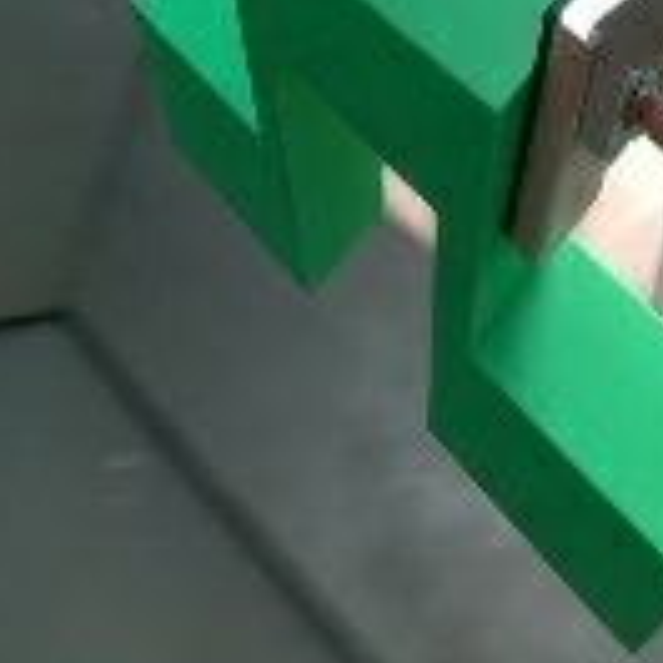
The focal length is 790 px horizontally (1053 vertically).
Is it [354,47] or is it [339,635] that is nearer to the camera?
[354,47]

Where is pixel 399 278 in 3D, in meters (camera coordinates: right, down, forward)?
(0.049, -0.029, 0.564)

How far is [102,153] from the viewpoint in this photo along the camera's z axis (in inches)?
24.68

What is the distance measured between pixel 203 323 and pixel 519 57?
47.3 cm

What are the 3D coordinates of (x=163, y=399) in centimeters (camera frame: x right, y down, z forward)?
(-11.4, 3.4, 54.5)

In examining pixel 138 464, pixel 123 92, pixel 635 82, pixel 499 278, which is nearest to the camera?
pixel 635 82

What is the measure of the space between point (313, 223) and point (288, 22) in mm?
57

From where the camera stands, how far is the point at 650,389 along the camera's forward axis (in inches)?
5.57

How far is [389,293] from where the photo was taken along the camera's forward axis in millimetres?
561

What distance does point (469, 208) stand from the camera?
0.393ft

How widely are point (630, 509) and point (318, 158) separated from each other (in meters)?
0.083

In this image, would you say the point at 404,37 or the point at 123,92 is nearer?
the point at 404,37

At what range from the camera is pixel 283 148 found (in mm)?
161

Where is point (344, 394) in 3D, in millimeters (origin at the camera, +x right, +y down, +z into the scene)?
(9, 31, 535)

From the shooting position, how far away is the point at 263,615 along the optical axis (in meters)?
0.473

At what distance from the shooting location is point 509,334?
0.150 m

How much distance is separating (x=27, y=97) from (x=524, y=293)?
19.93 inches

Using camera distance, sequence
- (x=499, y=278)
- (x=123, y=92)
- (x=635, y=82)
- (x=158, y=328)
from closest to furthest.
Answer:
(x=635, y=82) → (x=499, y=278) → (x=158, y=328) → (x=123, y=92)

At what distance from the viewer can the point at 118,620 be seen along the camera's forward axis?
420 mm

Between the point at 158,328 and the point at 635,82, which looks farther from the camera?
the point at 158,328

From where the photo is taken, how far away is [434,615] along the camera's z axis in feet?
1.568

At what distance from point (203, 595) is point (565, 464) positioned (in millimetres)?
354

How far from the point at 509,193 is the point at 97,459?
1.395 feet
